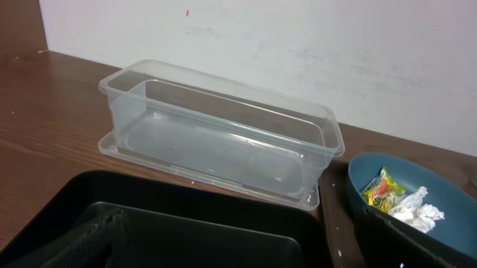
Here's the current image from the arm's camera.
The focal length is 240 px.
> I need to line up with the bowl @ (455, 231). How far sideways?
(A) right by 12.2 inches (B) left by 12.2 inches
(A) right by 12.2 inches
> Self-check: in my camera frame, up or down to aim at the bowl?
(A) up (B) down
(B) down
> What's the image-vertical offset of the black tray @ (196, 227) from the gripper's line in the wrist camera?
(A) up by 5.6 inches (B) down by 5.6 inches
(B) down by 5.6 inches
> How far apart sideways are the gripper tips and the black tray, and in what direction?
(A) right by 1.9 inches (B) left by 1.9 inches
(B) left by 1.9 inches
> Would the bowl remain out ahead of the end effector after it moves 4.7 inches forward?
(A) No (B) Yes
(B) Yes
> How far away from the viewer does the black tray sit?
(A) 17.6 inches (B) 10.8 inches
(B) 10.8 inches
